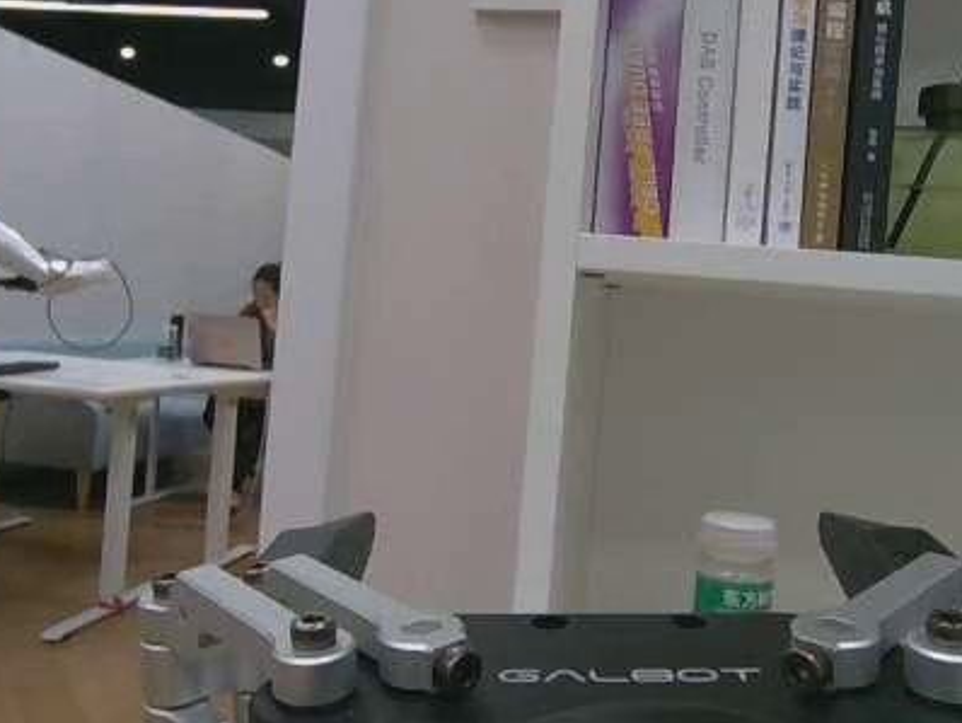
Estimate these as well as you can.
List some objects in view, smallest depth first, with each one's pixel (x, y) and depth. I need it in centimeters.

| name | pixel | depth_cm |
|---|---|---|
| white capped bottle | [736, 571] | 48.8 |
| laptop | [211, 339] | 407.8 |

